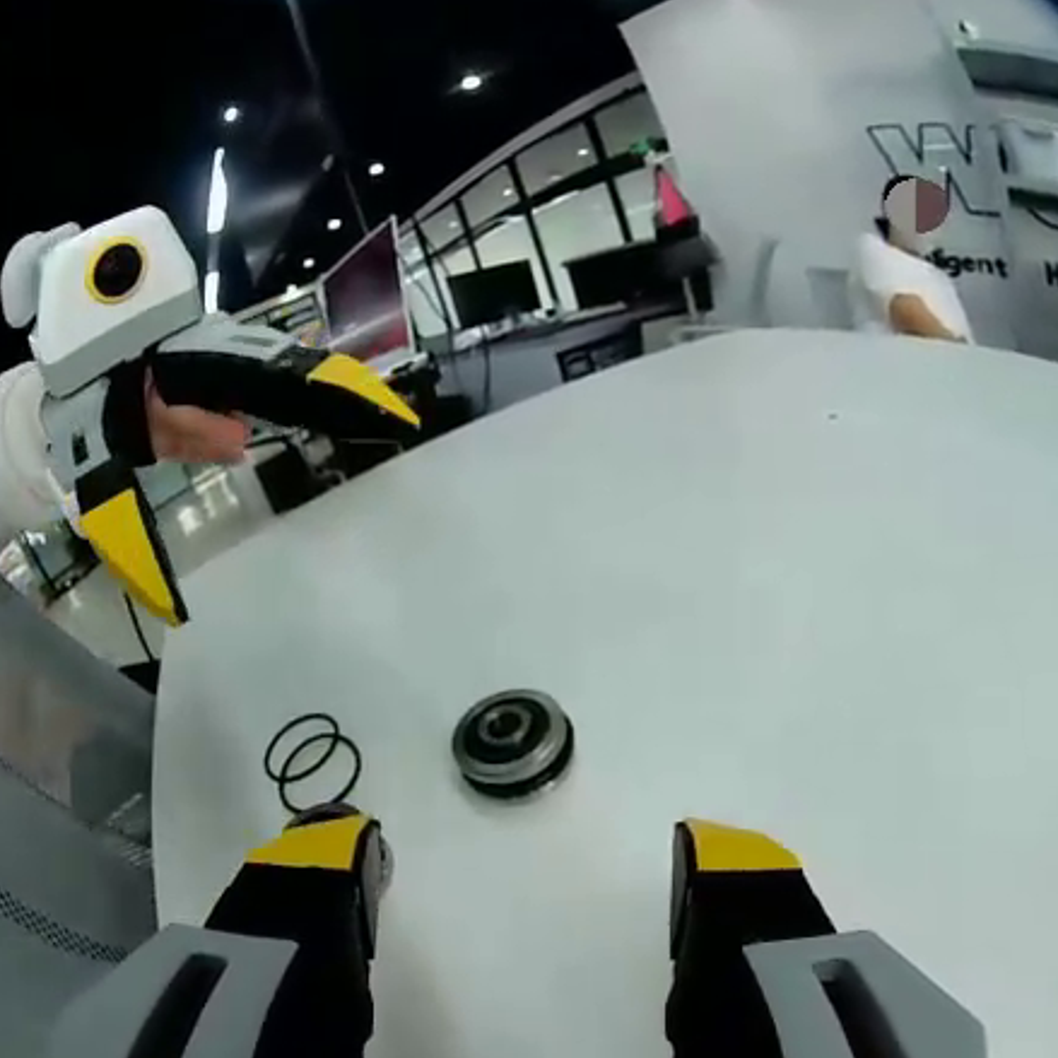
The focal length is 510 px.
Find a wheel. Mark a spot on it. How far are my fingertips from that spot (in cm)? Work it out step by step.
Where the fingertips would meet: at (534, 809), depth ≈ 12.5 cm
Wheel: at (514, 738), depth ≈ 16.6 cm
Forward = object depth - fingertip depth = 16.6 - 12.5 = 4.1 cm
Right of the fingertips ≈ -0.6 cm
Down from the fingertips ≈ -0.7 cm
Distance = √(forward² + right² + down²) = √(4.1² + (-0.6)² + (-0.7)²) = 4.2 cm
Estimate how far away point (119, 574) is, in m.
0.11
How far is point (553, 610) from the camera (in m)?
0.26
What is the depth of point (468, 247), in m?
4.13
